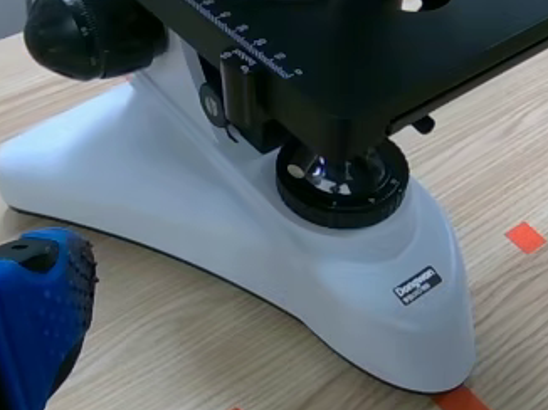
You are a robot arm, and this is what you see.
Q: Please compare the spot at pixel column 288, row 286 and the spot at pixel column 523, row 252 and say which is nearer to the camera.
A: the spot at pixel column 288, row 286
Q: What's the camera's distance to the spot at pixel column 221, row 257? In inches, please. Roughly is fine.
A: approx. 14 inches
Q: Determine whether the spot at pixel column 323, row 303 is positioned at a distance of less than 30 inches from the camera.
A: yes
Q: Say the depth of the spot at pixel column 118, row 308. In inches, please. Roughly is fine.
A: approx. 14 inches
